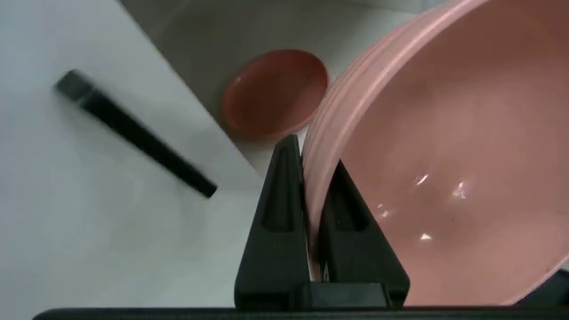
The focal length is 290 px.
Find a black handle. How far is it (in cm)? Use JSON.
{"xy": [133, 133], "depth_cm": 13.4}
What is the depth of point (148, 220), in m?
0.176
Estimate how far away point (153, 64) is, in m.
0.144
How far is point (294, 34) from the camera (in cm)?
51.8
